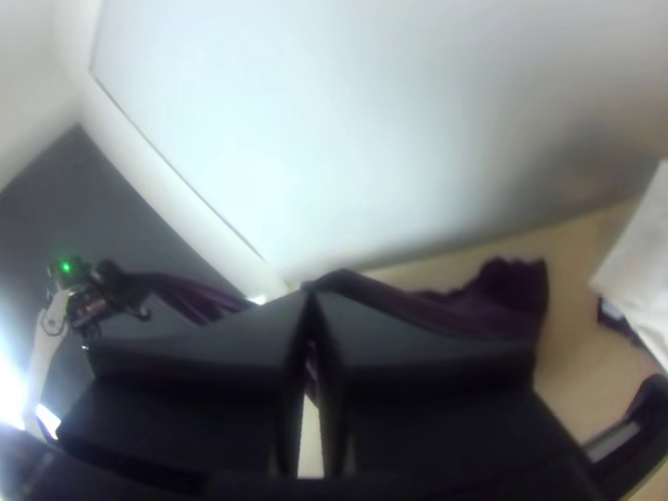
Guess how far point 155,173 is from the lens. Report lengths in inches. 51.8 inches
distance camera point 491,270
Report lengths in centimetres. 51.1 centimetres
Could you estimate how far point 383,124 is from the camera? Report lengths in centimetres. 65.9 centimetres
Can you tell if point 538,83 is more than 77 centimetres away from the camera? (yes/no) no
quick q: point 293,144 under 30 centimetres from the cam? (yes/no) no
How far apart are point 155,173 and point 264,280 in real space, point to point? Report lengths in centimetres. 78.0 centimetres
